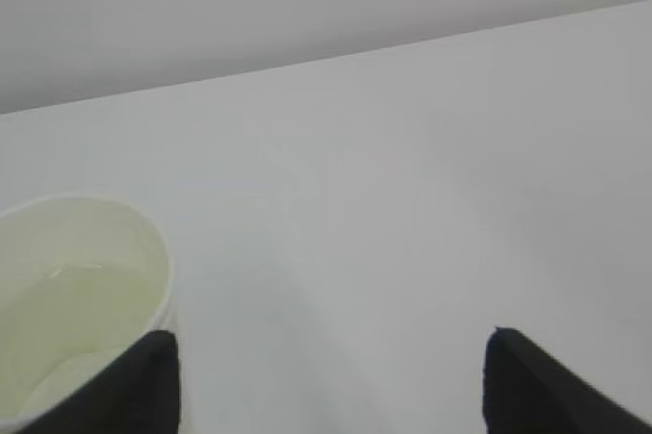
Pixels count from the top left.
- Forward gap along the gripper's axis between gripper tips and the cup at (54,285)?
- About 6.3 cm
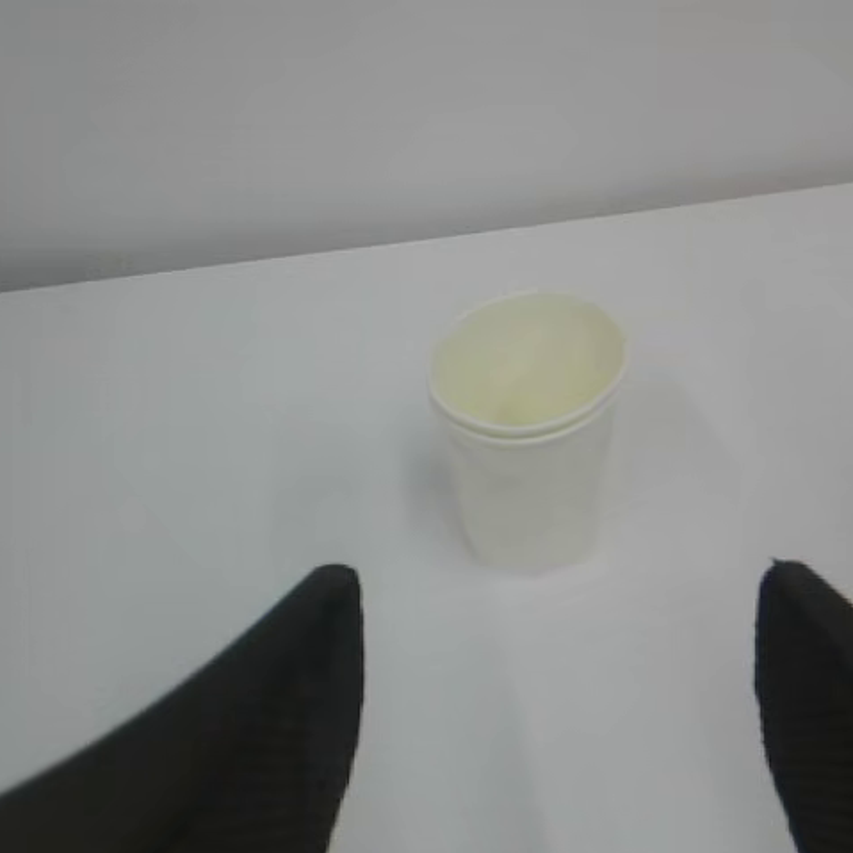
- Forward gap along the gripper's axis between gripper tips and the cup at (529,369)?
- About 21.4 cm
